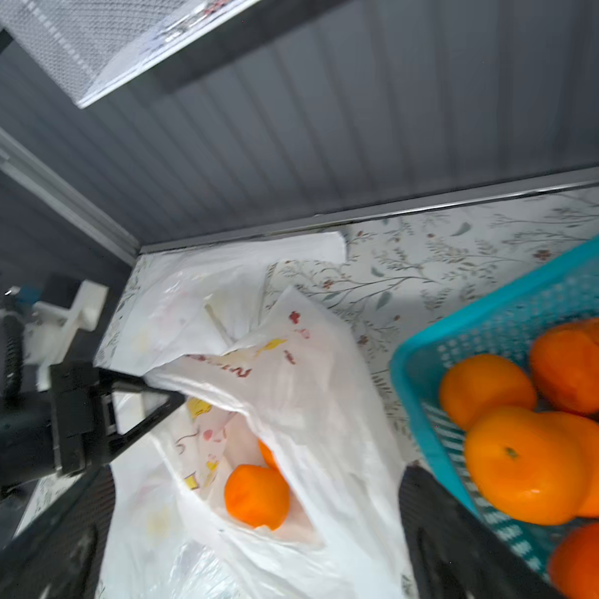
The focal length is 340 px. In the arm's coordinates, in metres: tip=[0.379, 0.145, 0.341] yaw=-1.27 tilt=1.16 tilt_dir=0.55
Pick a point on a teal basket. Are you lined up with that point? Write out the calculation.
Teal basket: at (565, 294)
Spot straight below the gripper: (429, 538)
Offset right in the picture ~ 0.162 m
Offset up in the picture ~ 0.156 m
Picture right, in the arm's axes = (cos(yaw), sin(yaw)) = (cos(-1.27), sin(-1.27)) = (0.296, -0.955)
Picture up, in the arm's axes = (-sin(yaw), cos(yaw)) = (0.955, 0.296)
Move = offset right * picture right + offset up * picture up = 0.162 * (0.296, -0.955) + 0.156 * (0.955, 0.296) = (0.197, -0.109) m
Target = tip + move = (0.379, 0.145) + (0.197, -0.109) = (0.576, 0.036) m
Length of the move = sqrt(0.197**2 + (-0.109)**2) = 0.225 m
Lined up (within 0.02 m)? 0.225 >= 0.02, so no
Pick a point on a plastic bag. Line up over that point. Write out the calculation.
Plastic bag: at (356, 560)
Spot straight below the gripper: (429, 538)
Offset right in the picture ~ -0.031 m
Offset up in the picture ~ -0.016 m
Picture right, in the arm's axes = (cos(yaw), sin(yaw)) = (cos(-1.27), sin(-1.27)) = (0.296, -0.955)
Picture up, in the arm's axes = (-sin(yaw), cos(yaw)) = (0.955, 0.296)
Move = offset right * picture right + offset up * picture up = -0.031 * (0.296, -0.955) + (-0.016) * (0.955, 0.296) = (-0.024, 0.025) m
Target = tip + move = (0.379, 0.145) + (-0.024, 0.025) = (0.355, 0.170) m
Length of the move = sqrt((-0.024)**2 + 0.025**2) = 0.035 m
Lined up before moving (within 0.02 m)? 0.035 >= 0.02, so no
